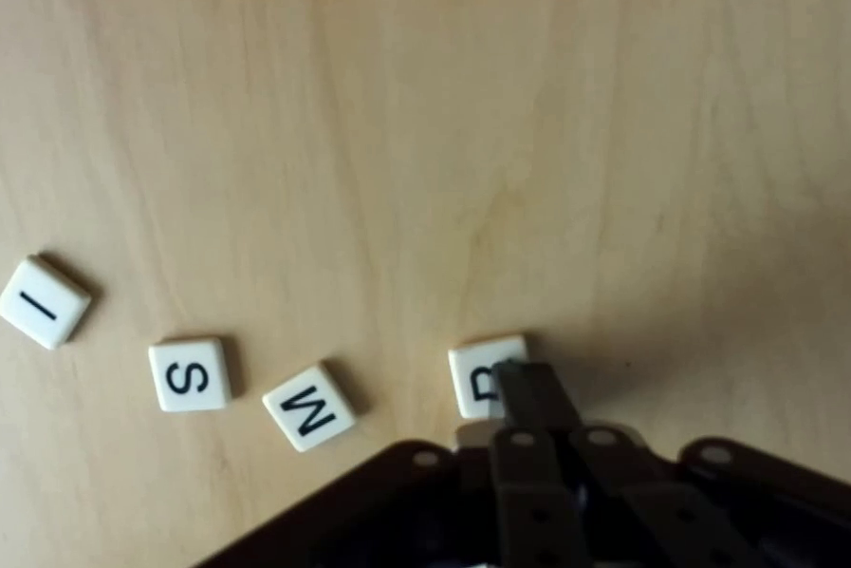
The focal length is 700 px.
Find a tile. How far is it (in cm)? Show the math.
Position in the image: (44, 301)
Edges: (9, 280), (75, 324)
Size in pixels = sqrt((75 - 9)^2 + (324 - 280)^2) = 79 px
True size: about 1.9 cm
Depth = focal length * true size / size in pixels = 700 * 1.9 / 79 = 16.8 cm
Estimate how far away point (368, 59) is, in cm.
15.5
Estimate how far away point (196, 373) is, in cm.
17.6
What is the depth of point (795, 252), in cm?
15.8
